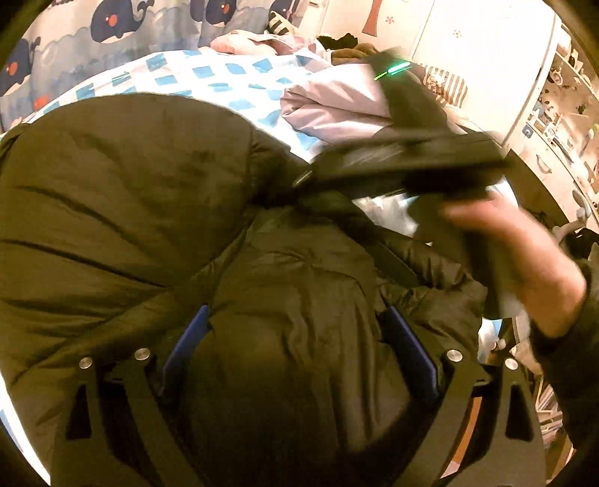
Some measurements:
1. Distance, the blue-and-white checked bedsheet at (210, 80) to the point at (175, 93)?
4.5 in
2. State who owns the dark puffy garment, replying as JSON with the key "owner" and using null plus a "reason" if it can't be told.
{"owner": null, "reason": "The photo does not show who owns the garment."}
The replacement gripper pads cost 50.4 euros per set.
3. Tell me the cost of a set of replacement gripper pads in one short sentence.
A set of replacement gripper pads costs 50.4 euros.
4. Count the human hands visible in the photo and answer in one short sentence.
One human hand is visible.
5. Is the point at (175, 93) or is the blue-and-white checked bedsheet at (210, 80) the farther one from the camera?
The blue-and-white checked bedsheet at (210, 80)
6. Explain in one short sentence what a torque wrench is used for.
A torque wrench is used to tighten a bolt or nut to a specific torque.
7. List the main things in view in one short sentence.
There is a dark puffy garment, a blue-and-white checked bed cover, a whale-patterned curtain, piled fabrics, a hand with a black device, and a cluttered shelf.
